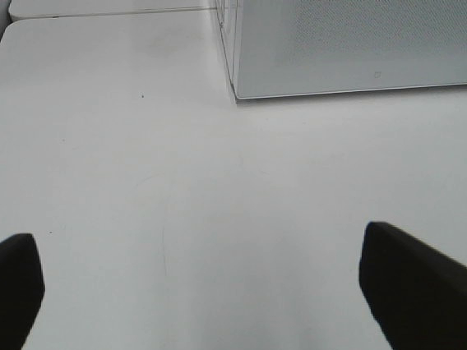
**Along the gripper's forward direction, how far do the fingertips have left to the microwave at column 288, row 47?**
0.395 m.

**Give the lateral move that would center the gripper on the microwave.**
0.106 m right.

